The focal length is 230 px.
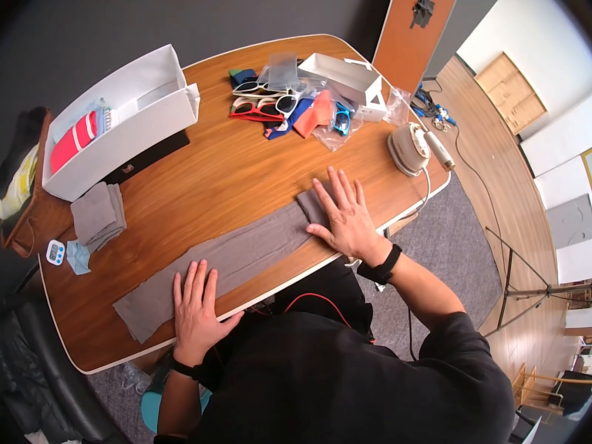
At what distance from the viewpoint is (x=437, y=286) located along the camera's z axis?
0.36m

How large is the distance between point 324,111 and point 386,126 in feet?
0.66

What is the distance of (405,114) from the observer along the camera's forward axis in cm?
60.4

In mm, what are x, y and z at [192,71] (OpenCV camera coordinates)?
(-322, -482, 548)

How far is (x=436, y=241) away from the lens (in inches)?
49.99

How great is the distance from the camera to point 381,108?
530 mm

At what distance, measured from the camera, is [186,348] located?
34.9 centimetres

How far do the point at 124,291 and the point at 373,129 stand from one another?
0.74 m

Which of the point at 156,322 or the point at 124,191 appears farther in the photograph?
the point at 124,191

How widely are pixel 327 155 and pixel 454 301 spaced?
0.43 m

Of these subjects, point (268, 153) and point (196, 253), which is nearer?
point (196, 253)

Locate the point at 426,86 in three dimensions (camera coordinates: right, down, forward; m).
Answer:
(1.192, -1.243, 1.547)

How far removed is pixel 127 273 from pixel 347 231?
0.48 m

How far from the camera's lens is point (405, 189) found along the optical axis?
1.773ft

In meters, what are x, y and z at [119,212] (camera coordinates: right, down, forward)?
(-0.397, -0.025, 0.399)

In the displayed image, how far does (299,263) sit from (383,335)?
0.96 metres

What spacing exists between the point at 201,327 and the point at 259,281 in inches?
5.89

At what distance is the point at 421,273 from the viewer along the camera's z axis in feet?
1.22

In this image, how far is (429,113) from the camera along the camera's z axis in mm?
1488

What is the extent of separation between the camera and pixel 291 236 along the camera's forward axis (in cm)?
47.5
